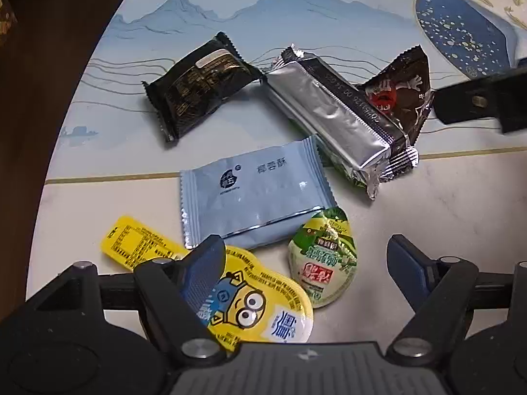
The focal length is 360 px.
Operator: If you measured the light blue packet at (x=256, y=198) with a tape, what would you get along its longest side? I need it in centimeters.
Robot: Estimated 8.5 centimeters.
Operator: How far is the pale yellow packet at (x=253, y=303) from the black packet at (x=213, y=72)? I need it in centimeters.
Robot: The distance is about 14.6 centimeters.
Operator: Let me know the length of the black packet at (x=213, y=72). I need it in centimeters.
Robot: Maybe 6.9 centimeters.
